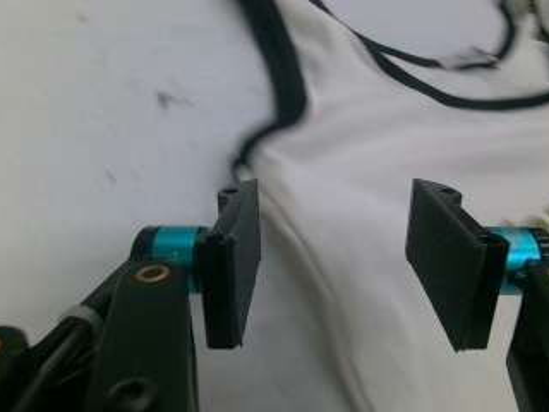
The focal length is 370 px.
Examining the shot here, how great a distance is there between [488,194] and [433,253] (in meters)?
0.108

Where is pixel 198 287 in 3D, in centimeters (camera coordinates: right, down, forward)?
(-1.6, 1.7, 7.9)

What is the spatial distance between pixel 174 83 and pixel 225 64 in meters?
0.029

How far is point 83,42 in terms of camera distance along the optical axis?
0.535ft

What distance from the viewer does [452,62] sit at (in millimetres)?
238

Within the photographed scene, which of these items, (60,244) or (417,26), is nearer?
(60,244)

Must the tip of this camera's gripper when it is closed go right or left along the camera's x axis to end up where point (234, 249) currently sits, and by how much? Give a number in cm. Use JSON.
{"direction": "left", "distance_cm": 2.6}

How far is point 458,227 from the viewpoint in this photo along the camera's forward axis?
0.260ft

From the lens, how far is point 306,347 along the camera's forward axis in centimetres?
11.7

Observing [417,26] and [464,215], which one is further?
[417,26]

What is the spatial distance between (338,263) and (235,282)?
66 millimetres

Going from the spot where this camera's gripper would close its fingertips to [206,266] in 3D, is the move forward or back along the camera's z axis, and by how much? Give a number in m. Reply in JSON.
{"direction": "back", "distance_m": 0.035}

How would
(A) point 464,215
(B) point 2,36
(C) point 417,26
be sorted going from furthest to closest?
(C) point 417,26 → (B) point 2,36 → (A) point 464,215

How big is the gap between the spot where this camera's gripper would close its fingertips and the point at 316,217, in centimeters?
3.4

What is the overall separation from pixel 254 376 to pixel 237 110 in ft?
0.351

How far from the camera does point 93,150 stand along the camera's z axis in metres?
0.136

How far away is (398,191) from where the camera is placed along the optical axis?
0.163 m

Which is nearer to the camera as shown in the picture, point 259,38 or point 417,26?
point 259,38

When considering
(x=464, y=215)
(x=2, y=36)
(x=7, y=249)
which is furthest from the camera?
(x=2, y=36)

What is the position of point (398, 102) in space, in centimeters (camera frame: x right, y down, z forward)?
(6.8, -5.7, 19.8)

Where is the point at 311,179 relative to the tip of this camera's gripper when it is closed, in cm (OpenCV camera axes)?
(-0.3, -1.3, 4.3)

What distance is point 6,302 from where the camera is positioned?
0.342 feet

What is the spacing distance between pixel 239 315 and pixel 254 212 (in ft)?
0.098

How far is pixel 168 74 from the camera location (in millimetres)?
165

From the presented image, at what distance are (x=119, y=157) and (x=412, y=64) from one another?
17.8cm

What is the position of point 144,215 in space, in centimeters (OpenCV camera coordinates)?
(-4.3, 0.3, 12.7)

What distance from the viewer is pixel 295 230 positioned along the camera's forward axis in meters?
0.138
